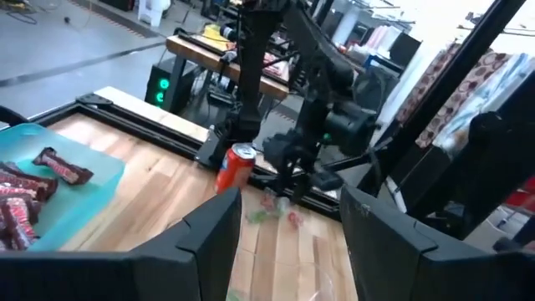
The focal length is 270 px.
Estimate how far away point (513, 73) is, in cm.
232.7
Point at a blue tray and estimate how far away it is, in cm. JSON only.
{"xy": [80, 206], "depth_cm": 39.3}
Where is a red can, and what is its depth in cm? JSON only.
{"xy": [240, 155], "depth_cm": 56.3}
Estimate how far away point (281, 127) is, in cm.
342.3
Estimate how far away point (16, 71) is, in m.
2.153
